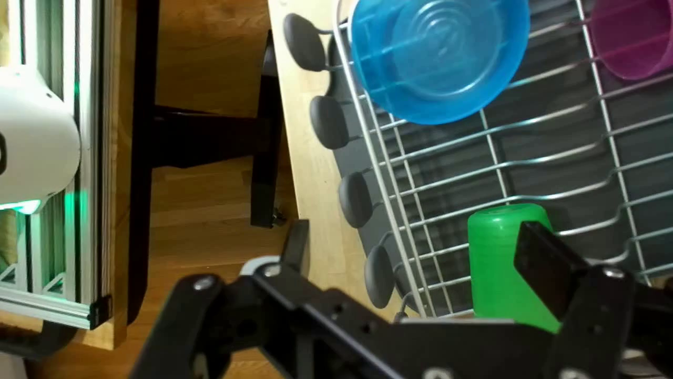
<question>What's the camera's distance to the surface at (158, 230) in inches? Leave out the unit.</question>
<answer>59.4</answer>
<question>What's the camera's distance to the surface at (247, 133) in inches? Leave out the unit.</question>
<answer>39.5</answer>
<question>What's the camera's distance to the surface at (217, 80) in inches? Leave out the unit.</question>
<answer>53.7</answer>
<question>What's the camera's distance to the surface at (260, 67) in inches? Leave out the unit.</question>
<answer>52.1</answer>
